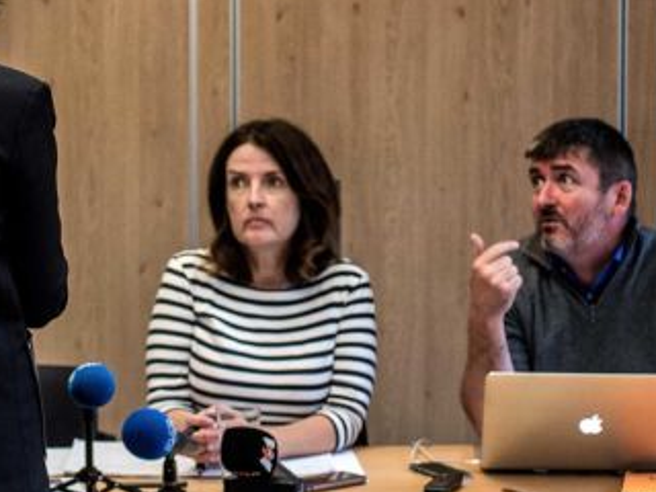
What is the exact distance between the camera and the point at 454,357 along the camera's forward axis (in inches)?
181

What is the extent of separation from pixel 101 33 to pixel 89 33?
0.04m

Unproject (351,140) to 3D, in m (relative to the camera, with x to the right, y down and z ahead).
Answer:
(0.07, -0.30, 4.54)

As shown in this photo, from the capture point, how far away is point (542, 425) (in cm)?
289

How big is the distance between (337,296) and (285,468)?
0.64 meters

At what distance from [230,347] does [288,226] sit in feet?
0.94

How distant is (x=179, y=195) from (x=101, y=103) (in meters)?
0.35

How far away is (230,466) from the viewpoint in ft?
8.41

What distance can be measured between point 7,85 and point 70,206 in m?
2.49

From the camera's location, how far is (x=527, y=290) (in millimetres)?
3455

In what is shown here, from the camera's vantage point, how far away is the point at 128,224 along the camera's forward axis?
4.48 meters

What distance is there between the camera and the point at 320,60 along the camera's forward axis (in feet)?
14.8

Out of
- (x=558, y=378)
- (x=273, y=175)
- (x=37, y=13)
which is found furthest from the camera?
(x=37, y=13)

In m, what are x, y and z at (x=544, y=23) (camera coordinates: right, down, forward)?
(0.61, -0.64, 4.59)

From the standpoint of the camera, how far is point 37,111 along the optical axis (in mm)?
2008

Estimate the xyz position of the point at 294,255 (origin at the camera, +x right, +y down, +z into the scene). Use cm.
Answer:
(-7, 2, 340)

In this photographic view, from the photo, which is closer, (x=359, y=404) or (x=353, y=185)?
(x=359, y=404)

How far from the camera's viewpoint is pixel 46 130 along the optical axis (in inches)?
80.0

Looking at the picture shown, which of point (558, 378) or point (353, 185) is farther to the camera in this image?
point (353, 185)

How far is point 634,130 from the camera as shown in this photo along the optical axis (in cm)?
463

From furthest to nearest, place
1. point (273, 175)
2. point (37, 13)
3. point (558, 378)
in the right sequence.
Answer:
point (37, 13), point (273, 175), point (558, 378)

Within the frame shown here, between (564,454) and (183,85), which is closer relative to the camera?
(564,454)

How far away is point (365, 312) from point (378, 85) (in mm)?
1322
